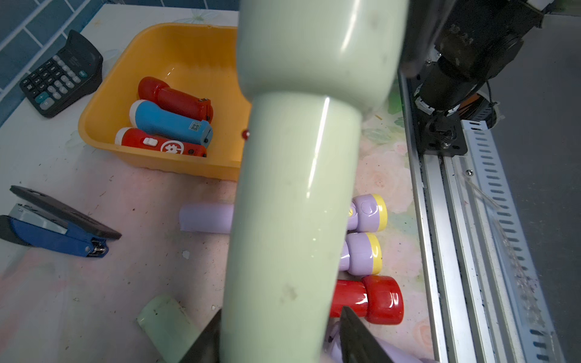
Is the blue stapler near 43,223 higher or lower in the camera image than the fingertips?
higher

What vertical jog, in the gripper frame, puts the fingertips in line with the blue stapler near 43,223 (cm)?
down by 4.9

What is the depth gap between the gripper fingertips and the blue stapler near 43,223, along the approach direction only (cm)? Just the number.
13.8

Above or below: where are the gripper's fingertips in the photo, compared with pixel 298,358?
above

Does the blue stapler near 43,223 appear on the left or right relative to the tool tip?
left

